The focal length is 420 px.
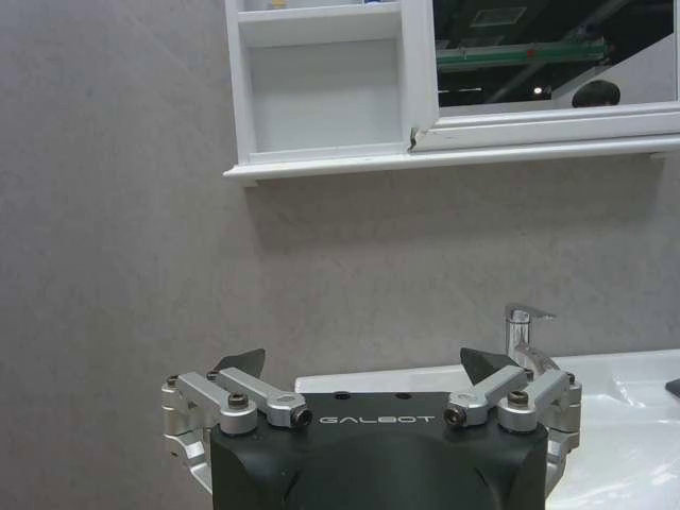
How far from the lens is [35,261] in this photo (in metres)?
0.777

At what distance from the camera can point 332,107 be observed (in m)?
0.759

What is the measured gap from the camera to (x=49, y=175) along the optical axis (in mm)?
766

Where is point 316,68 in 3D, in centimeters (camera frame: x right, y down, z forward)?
(-4.9, -35.2, 75.3)

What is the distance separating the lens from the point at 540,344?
2.593 feet

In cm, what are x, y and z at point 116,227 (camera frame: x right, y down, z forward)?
(-42.4, -6.4, 77.3)

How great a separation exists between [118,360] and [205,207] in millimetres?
339

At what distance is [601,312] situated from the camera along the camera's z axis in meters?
0.788

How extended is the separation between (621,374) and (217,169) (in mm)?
833

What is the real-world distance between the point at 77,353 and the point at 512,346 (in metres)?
0.801

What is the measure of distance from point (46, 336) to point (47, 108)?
42.6cm

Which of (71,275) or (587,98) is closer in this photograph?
(587,98)

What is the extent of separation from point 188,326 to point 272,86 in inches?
18.62

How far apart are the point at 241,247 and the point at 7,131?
0.482 meters

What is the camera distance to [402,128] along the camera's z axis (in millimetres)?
755

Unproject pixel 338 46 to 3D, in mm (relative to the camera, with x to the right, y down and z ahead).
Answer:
(-8, -392, 750)

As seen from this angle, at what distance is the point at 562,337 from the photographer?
2.595 ft

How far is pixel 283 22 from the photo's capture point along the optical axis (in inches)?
26.18

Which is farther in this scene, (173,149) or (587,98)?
(173,149)

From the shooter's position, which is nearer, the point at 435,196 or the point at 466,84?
the point at 466,84

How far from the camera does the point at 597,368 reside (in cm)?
76.4
